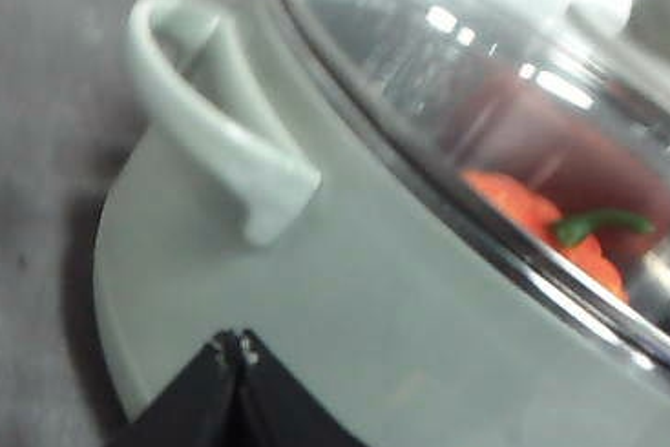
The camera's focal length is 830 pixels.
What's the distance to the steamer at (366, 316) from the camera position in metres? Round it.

Approx. 0.19 meters

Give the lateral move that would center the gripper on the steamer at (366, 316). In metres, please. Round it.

Right: 0.03 meters

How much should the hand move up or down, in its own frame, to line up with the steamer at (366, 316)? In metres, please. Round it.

Down: 0.02 meters

